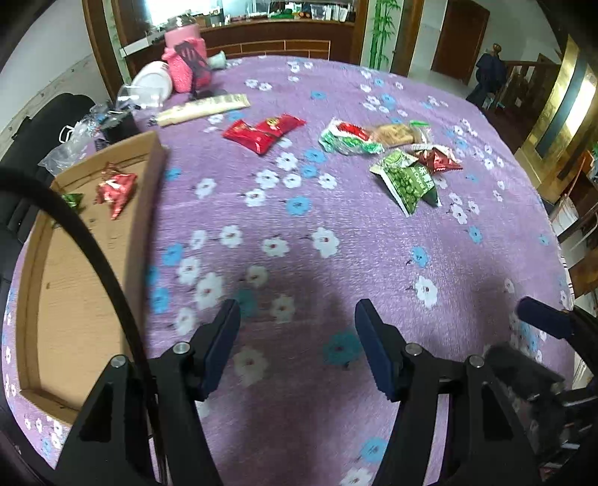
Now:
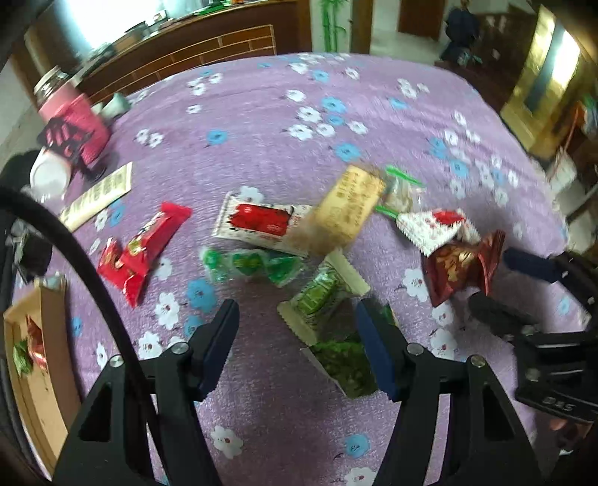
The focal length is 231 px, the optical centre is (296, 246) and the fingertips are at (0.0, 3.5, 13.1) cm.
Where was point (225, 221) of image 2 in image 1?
[333, 128]
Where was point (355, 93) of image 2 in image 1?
[401, 96]
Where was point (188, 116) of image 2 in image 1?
[290, 81]
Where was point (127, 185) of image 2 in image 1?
[246, 103]
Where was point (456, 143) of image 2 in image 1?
[462, 134]
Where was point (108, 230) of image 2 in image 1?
[225, 122]
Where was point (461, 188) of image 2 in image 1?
[462, 153]
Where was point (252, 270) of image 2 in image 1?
[354, 145]
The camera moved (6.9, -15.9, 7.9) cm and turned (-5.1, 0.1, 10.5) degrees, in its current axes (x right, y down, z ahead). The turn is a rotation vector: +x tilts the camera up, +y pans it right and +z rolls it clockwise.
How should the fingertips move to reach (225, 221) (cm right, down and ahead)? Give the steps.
Same point in image 1: (333, 128)
Lens distortion: too large to triangulate
Estimated depth: about 16.7 cm
Right of the camera: about -5.3 cm
Down from the camera: about -1.9 cm
Offset = (right, down, depth) - fingertips = (-5.3, -1.9, 16.7) - (0.0, 3.5, 13.1) = (-5.3, -5.4, 3.6) cm
Would closing now pinch that exact spot? no
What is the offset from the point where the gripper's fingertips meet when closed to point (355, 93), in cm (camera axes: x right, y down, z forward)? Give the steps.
Same point in image 1: (401, 96)
Lens distortion: too large to triangulate
Estimated depth: about 23.1 cm
Right of the camera: about 7.3 cm
Down from the camera: about -18.9 cm
Offset = (right, down, depth) - fingertips = (7.3, -18.9, 23.1) - (0.0, 3.5, 13.1) = (7.3, -22.4, 10.0) cm
Would closing now pinch that exact spot? no
